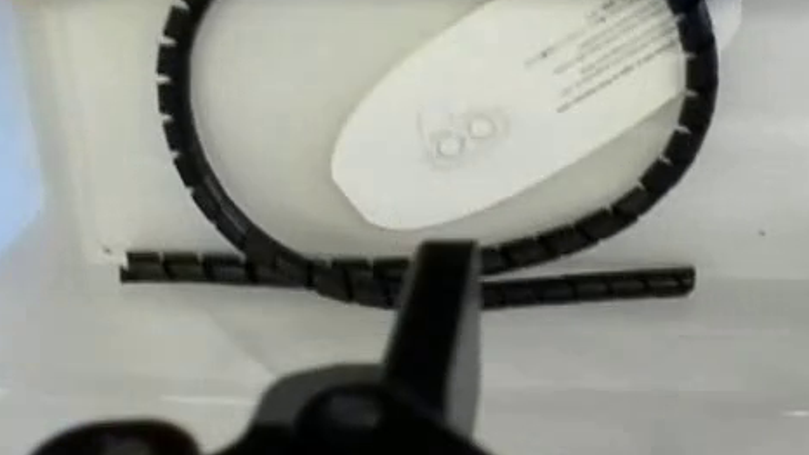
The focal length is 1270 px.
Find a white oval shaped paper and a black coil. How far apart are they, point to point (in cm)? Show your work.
White oval shaped paper: pixel (547, 70), depth ≈ 41.3 cm
Black coil: pixel (363, 282), depth ≈ 43.8 cm
Difference across the image ≈ 9.6 cm
Depth difference = 43.8 - 41.3 = 2.5 cm
Straight-line distance = √(difference across the image² + depth difference²) = √(9.6² + 2.5²) = 9.9 cm
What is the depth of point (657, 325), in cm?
46.0
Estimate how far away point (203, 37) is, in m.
0.412
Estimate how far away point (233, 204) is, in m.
0.432
